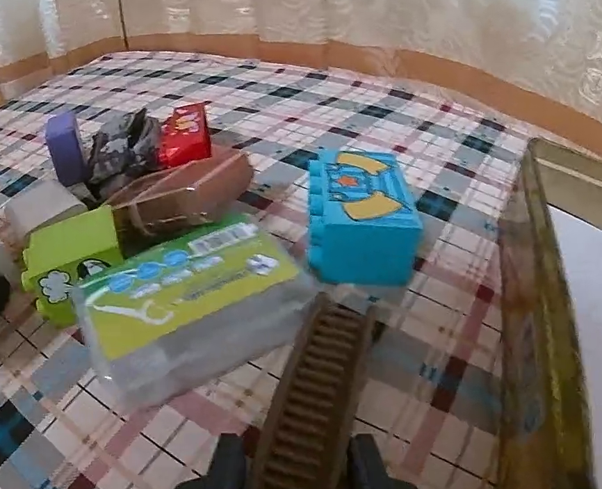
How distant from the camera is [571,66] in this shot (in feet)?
0.96

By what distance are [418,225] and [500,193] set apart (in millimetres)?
121

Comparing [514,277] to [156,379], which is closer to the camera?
[156,379]

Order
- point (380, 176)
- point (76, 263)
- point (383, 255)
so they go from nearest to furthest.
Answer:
point (76, 263) < point (383, 255) < point (380, 176)

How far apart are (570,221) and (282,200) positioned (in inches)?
6.40

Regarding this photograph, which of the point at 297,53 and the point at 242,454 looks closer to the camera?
the point at 242,454

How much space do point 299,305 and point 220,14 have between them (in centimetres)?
43.5

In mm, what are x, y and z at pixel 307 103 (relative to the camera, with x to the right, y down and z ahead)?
(6, -119, 346)

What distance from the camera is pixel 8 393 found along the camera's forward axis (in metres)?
0.13

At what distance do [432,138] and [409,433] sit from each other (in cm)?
23.3

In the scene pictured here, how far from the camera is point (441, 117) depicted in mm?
339

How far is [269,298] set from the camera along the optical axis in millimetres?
138

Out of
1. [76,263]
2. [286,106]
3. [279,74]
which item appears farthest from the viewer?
[279,74]

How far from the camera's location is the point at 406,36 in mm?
381

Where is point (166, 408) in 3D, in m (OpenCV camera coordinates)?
(-0.046, 0.054, 0.131)

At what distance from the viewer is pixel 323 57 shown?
0.41m

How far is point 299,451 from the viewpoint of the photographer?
0.322ft

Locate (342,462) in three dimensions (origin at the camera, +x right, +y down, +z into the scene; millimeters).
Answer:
(11, 55, 98)

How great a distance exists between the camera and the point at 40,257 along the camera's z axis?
0.478 ft

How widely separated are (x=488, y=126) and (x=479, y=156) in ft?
0.23

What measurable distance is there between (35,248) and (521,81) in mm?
384

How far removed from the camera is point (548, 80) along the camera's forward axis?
0.31 metres

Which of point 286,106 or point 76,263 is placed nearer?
point 76,263
